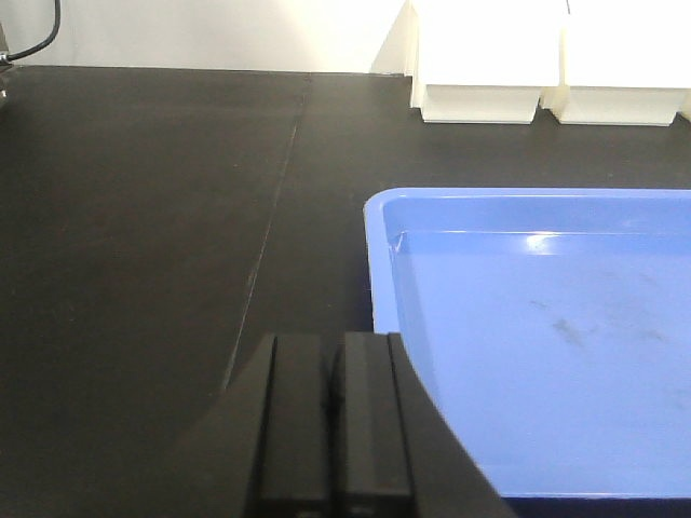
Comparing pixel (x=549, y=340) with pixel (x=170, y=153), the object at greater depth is pixel (x=170, y=153).
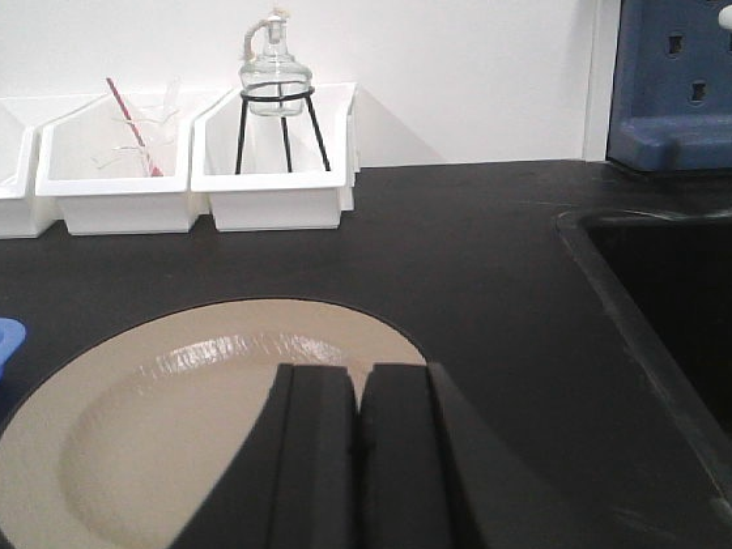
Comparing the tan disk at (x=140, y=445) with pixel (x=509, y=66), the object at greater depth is pixel (x=509, y=66).
